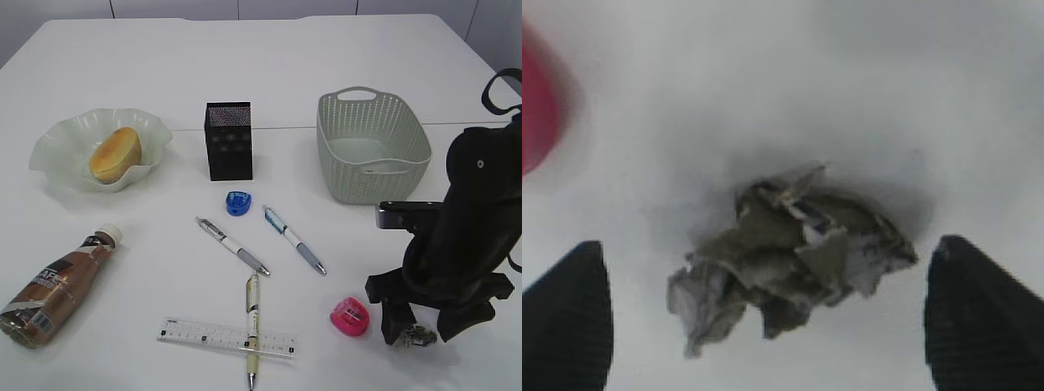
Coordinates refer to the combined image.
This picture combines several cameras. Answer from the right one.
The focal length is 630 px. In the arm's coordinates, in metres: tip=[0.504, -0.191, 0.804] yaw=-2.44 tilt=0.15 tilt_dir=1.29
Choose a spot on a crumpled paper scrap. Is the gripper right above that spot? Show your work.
Crumpled paper scrap: pixel (791, 246)
Going straight down, the gripper lands at: (765, 257)
Error right in the image ≈ 0.005 m
Error up in the image ≈ 0.001 m
Image right, in the arm's axes = (cos(yaw), sin(yaw)) = (cos(-2.44), sin(-2.44)) = (-0.764, -0.645)
Image up, in the arm's axes = (-sin(yaw), cos(yaw)) = (0.645, -0.764)
Move = error right × image right + error up × image up = 0.005 × (-0.764, -0.645) + 0.001 × (0.645, -0.764) = (-0.003, -0.004) m
Target = tip + move = (0.504, -0.191) + (-0.003, -0.004) = (0.501, -0.195) m
Length of the move = √((-0.003)² + (-0.004)²) = 0.005 m
Lined up (within 0.02 m)? 0.005 < 0.02, so yes
